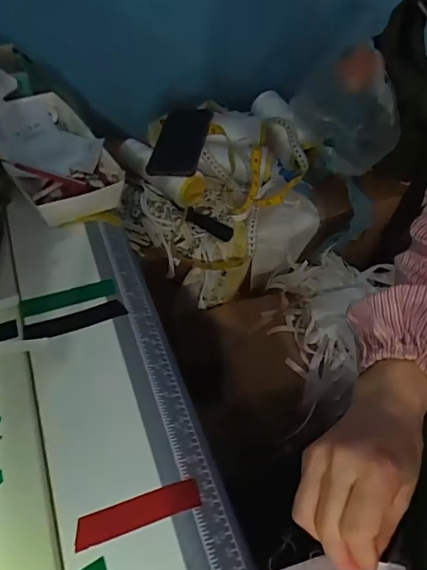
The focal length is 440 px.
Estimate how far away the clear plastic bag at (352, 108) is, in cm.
69.2
